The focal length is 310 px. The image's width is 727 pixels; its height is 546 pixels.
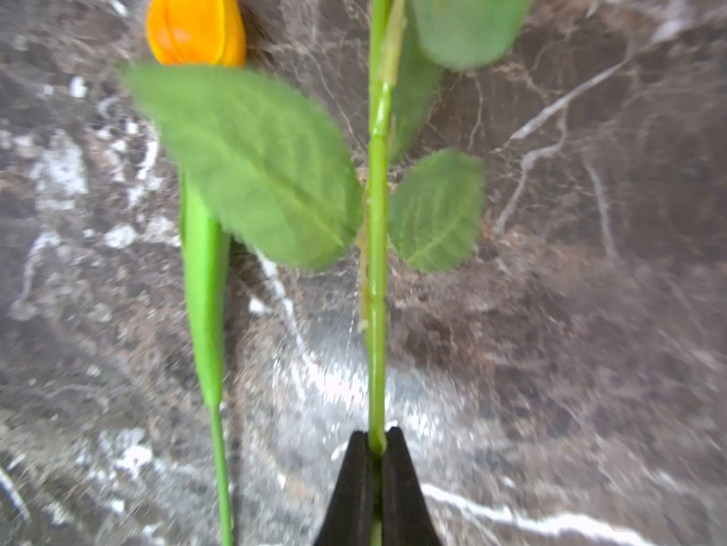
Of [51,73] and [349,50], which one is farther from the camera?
[51,73]

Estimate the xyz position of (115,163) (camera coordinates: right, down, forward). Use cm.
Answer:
(-12.3, -5.1, 15.4)

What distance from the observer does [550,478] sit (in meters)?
0.134

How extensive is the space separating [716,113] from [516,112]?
6.9 centimetres

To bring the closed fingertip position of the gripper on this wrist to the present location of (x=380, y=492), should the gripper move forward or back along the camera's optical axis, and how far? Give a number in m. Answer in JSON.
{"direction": "back", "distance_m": 0.018}

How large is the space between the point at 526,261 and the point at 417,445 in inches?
3.65

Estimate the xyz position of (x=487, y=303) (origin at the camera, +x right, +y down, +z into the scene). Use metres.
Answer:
(0.054, 0.012, 0.130)

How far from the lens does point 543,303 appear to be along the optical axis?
0.415 ft

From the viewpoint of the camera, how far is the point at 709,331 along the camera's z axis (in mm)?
117

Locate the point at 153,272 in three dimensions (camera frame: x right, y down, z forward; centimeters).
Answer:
(-10.6, 0.0, 15.7)

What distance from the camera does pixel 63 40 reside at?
0.497ft

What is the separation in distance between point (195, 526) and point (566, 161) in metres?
0.251

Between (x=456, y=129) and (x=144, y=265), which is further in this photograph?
(x=144, y=265)

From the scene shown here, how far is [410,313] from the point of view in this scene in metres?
0.137

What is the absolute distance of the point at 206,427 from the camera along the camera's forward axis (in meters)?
0.163

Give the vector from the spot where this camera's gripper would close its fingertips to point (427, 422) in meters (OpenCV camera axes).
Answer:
(0.027, 0.014, 0.046)

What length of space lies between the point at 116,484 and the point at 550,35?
29.8cm

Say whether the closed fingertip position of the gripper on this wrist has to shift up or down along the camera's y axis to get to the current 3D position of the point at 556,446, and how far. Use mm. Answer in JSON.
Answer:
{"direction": "down", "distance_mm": 20}

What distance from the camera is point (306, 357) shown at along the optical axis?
0.485ft

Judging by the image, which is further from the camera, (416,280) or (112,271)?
(112,271)

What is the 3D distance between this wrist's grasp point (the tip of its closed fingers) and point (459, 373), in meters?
0.058

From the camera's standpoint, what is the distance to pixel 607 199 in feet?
0.386

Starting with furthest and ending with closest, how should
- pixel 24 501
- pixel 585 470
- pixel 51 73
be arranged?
pixel 24 501 > pixel 51 73 > pixel 585 470

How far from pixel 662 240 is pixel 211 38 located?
0.185 m

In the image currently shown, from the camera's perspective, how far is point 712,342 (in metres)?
0.117

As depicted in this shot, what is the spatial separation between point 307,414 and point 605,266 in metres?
0.145

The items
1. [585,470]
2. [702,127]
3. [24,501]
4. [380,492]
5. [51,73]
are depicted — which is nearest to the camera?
[380,492]
